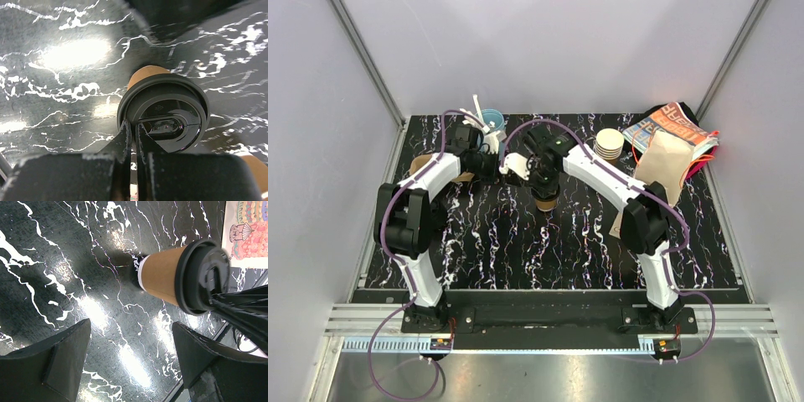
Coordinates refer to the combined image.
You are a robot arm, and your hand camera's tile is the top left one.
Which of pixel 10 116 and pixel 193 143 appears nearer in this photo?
pixel 193 143

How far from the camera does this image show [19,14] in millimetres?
197

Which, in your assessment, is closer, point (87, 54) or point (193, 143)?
point (193, 143)

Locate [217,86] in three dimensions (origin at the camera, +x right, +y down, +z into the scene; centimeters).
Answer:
(12.9, -2.4, 25.9)

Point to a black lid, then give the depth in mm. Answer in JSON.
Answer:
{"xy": [167, 121], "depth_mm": 146}

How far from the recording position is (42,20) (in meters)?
0.201

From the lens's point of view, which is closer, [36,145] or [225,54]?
[225,54]

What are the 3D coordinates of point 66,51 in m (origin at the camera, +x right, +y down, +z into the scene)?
(-0.094, -0.068, 0.220)

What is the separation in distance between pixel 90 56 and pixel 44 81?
0.079 meters

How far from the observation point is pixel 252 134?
310mm

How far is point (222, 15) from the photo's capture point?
212 mm

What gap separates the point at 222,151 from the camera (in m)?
0.325

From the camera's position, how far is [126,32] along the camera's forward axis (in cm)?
21.4

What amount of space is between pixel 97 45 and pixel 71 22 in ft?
0.137

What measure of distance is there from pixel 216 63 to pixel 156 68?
0.101m

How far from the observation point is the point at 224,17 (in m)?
0.213

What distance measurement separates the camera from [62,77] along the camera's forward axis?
236 mm

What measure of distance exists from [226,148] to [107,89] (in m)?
0.259
